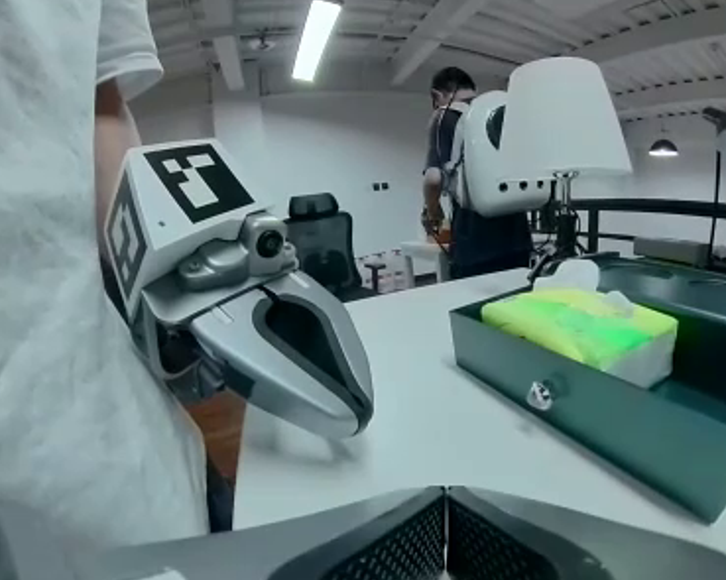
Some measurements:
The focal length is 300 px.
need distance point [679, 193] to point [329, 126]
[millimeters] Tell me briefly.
Going straight from point [679, 193] to point [329, 126] covers 5224 millimeters.

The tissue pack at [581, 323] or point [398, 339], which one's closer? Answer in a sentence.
Comparing point [398, 339] with the tissue pack at [581, 323], the nearer to the camera is the tissue pack at [581, 323].

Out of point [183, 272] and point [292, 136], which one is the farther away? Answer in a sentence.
Between point [292, 136] and point [183, 272], the one that lies farther from the camera is point [292, 136].

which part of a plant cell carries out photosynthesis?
the chloroplast

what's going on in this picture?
a gripper with black and white markers is held over a white table next to an open dark green box with a yellow-green pack in it, while another person stands in the background.

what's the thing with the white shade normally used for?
it's a lamp, used for lighting up a space.

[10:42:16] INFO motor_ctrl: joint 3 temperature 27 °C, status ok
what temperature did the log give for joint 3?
27 °c

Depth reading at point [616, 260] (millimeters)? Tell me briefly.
Along the camera's viewing axis, point [616, 260] is 296 millimeters out.

